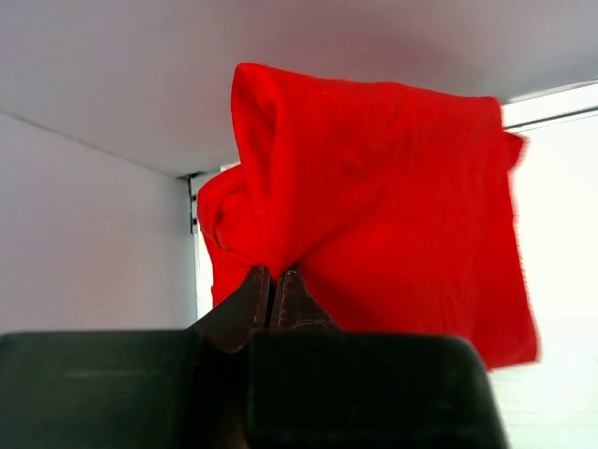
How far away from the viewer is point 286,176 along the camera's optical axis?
0.460 ft

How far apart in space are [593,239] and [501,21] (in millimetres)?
183

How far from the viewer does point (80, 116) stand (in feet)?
0.950

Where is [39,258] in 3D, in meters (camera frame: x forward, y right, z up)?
(0.287, -0.199, -0.024)

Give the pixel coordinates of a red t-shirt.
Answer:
(374, 187)

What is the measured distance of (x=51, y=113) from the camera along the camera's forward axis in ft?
0.920

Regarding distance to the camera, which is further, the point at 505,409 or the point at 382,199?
the point at 505,409

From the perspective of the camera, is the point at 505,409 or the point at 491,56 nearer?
the point at 491,56

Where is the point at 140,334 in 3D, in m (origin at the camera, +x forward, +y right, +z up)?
(0.035, -0.015, -0.010)

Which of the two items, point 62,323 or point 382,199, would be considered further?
point 62,323

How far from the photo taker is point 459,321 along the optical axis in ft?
0.710

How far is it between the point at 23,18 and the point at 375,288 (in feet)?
0.737

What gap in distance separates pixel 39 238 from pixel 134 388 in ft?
1.043

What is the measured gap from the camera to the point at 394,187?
0.627 ft

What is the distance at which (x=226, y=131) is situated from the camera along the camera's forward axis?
1.130 feet

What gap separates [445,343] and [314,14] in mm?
219

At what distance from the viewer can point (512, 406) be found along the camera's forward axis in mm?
287

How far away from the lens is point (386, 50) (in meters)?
0.245
